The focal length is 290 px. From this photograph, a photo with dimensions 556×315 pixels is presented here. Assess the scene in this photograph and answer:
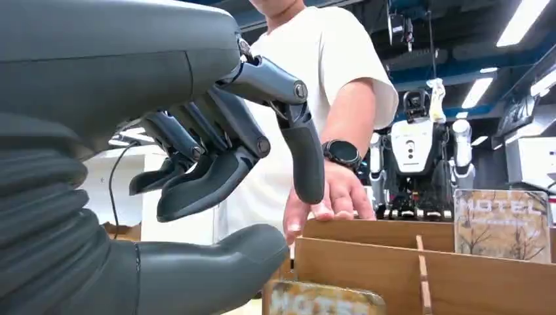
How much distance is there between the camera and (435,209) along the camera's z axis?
5.152ft

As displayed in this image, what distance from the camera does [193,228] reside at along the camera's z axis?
1.958 ft

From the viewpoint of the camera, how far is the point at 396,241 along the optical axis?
23.4cm

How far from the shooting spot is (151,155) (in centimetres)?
50.9

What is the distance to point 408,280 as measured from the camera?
7.79 inches

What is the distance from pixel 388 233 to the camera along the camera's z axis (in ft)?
0.779

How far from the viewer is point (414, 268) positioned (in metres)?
0.196

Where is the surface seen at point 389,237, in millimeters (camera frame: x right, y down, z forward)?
(94, 65, 237)

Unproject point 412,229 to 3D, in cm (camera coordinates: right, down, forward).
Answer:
(10.9, 5.6, 22.8)

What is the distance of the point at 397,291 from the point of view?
0.201 m

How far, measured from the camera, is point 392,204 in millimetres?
1726
